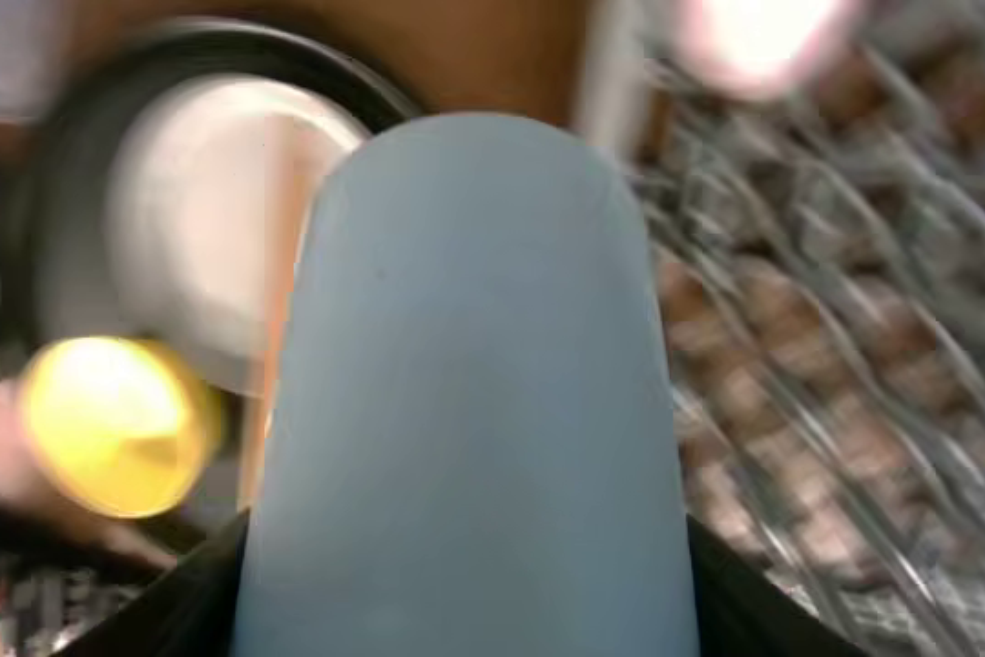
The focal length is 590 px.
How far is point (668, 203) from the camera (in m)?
0.307
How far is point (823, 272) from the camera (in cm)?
29.1
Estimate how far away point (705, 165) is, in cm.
29.7
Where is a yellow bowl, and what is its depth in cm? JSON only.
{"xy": [123, 413], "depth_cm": 40.3}
